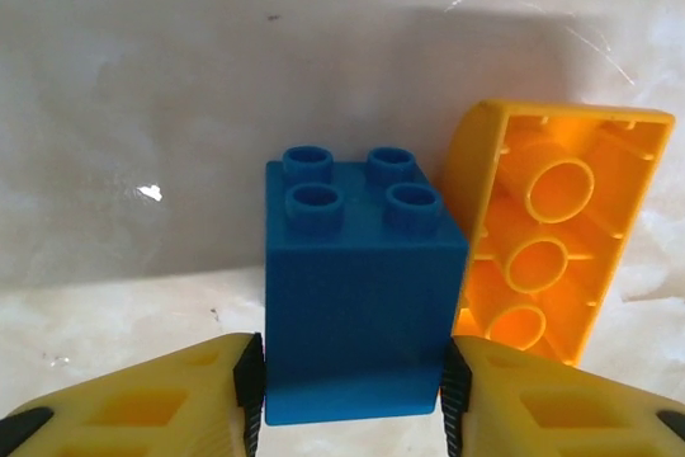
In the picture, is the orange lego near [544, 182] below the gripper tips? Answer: No
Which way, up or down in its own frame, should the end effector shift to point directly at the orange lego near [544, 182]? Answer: Up
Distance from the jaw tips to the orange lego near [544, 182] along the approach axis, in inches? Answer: 0.5 in
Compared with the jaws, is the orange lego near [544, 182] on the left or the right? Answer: Right
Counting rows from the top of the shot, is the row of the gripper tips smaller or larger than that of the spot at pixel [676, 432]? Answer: Smaller
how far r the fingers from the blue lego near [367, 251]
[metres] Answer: 0.029 m
